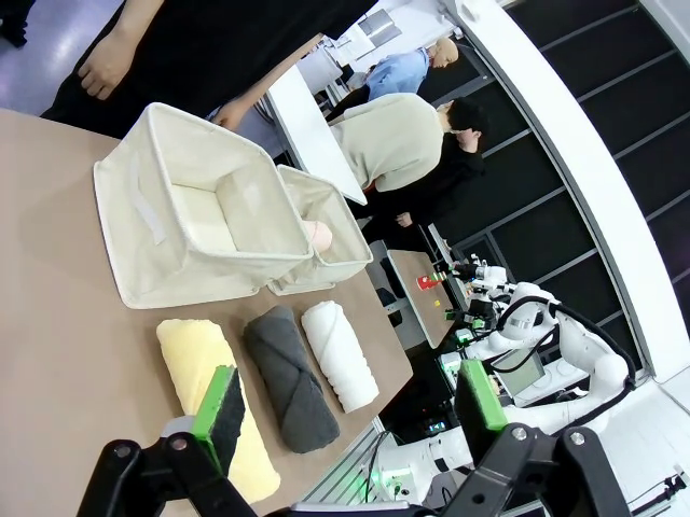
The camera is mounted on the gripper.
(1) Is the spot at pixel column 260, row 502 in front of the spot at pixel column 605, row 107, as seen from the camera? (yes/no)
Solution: Yes.
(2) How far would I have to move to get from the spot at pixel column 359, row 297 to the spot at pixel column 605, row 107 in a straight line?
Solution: ~3968 mm.
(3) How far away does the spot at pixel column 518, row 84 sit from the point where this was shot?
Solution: ~3678 mm.
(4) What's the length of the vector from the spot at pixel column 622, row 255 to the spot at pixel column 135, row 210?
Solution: ~4439 mm.
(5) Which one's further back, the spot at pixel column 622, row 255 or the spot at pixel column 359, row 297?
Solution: The spot at pixel column 622, row 255.
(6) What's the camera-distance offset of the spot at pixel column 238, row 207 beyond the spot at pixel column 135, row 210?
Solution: ~245 mm.
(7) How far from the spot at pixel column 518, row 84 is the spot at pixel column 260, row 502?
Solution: ~4444 mm.
